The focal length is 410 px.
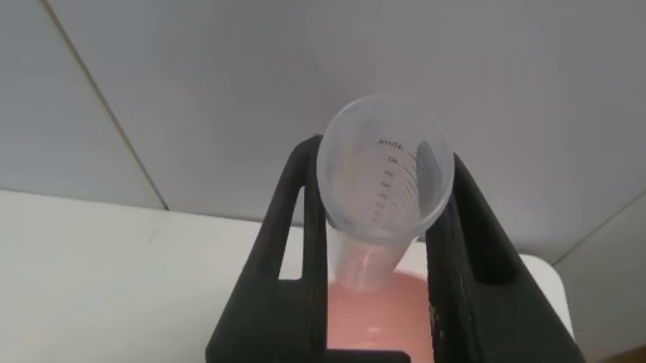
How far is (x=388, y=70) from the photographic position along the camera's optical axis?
231 millimetres

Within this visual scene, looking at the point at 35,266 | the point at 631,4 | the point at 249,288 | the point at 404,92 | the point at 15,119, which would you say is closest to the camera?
the point at 249,288

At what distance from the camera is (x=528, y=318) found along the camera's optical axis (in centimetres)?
7.2

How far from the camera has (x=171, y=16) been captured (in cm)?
21.7

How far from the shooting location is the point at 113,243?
0.39 m

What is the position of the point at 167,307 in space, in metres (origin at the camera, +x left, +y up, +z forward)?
(0.134, -0.109, 0.361)

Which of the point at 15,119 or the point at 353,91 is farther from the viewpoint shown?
the point at 15,119

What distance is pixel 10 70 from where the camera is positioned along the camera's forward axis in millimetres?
269

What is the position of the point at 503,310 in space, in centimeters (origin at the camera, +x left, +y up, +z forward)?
(-3.3, -2.4, 7.4)

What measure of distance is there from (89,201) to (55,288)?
0.291 feet

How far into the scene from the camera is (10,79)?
277mm

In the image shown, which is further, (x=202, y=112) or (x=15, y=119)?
(x=15, y=119)

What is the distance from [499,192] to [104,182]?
1.137ft

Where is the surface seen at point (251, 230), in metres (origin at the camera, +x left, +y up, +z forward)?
(0.069, -0.048, 0.403)

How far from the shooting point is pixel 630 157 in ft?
0.89

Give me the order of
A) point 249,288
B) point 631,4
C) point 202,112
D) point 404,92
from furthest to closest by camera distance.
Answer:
point 202,112, point 404,92, point 631,4, point 249,288

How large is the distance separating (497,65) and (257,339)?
8.02 inches

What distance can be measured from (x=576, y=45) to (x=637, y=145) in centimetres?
10.6

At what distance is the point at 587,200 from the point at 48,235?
482 mm

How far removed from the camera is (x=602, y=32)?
19.4 cm

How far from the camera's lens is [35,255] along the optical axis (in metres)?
0.39

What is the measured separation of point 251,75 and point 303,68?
0.03 meters

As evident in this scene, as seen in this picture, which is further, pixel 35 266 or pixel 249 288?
pixel 35 266
